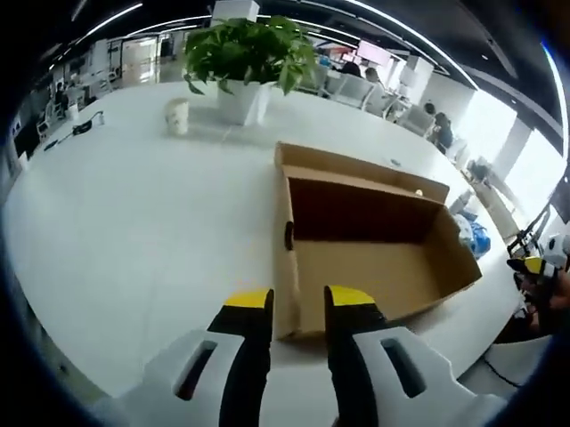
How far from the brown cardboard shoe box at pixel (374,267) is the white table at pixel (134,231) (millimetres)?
About 350 millimeters.
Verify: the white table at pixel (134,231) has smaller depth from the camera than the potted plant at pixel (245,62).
Yes.
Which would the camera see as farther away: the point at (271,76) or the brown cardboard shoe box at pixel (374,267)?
The point at (271,76).
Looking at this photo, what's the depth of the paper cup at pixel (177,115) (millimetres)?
About 331 millimeters.
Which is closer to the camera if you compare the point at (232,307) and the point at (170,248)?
The point at (232,307).
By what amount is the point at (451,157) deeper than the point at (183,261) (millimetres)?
About 2333 millimeters.
